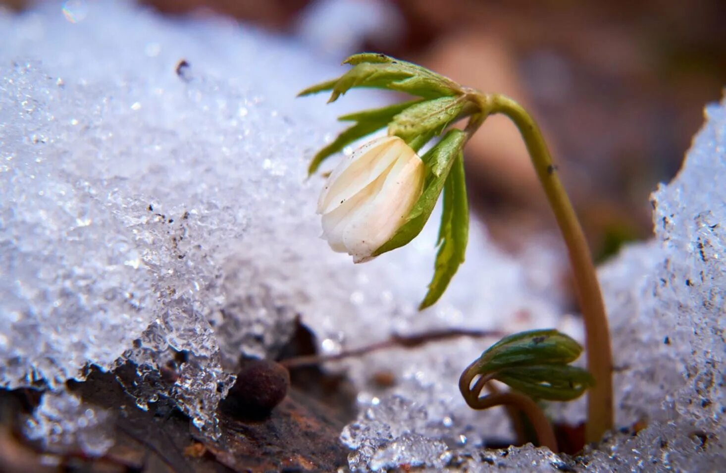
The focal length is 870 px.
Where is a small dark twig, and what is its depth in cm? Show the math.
Pixel: (388, 343)
Edge pixels: (280, 363), (501, 333)
Apparent span = sqrt((501 - 280)^2 + (363 - 333)^2) = 223 px
True span ≈ 3.2 cm
Distance from the camera = focal length * true span / apparent span = 870 * 3.2 / 223 = 12.5 cm
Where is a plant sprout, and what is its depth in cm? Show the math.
Pixel: (416, 204)
Edge pixels: (346, 62), (602, 434)
Apparent span = sqrt((602 - 346)^2 + (434 - 62)^2) = 452 px
True span ≈ 4.9 cm
Distance from the camera = focal length * true span / apparent span = 870 * 4.9 / 452 = 9.4 cm
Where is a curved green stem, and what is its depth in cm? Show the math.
Pixel: (578, 259)
Edge pixels: (511, 99), (610, 428)
Apparent span = sqrt((610 - 511)^2 + (428 - 99)^2) = 344 px
True span ≈ 4.1 cm
Distance from the camera = focal length * true span / apparent span = 870 * 4.1 / 344 = 10.4 cm
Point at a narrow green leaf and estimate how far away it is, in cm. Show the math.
Pixel: (387, 78)
Edge pixels: (300, 92), (459, 86)
Apparent span = sqrt((459 - 300)^2 + (92 - 86)^2) = 159 px
True span ≈ 1.7 cm
Distance from the camera = focal length * true span / apparent span = 870 * 1.7 / 159 = 9.3 cm
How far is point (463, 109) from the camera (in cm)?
9.4
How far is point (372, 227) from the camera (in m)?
0.09
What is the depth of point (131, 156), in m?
0.10
